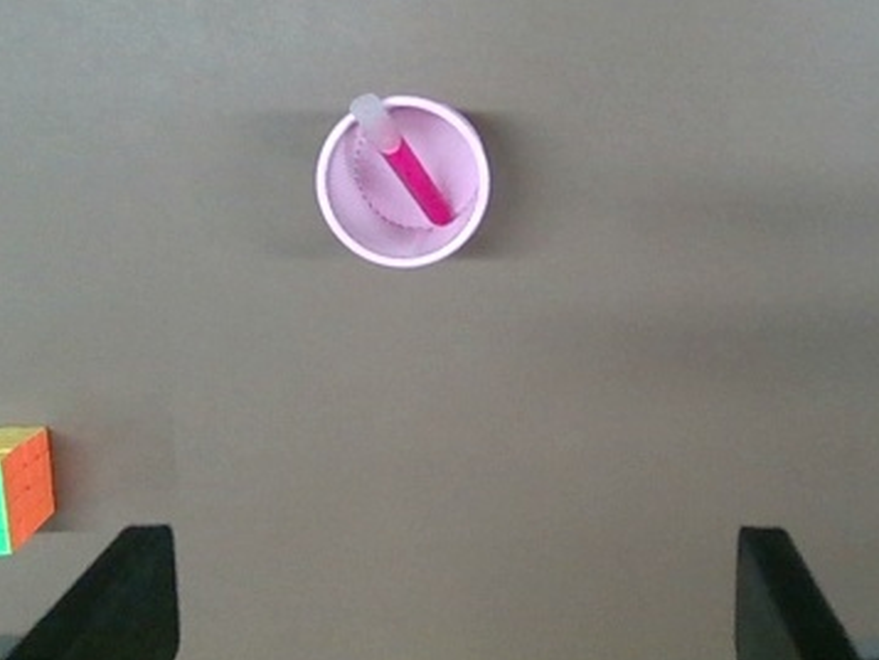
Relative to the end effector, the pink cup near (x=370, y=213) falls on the left.
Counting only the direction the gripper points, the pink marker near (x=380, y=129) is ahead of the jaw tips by 33 cm.
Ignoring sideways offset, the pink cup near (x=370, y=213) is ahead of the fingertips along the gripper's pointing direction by 42 cm.
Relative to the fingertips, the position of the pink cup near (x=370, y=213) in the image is higher.
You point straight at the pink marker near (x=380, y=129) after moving 6 cm to the left and 8 cm up.
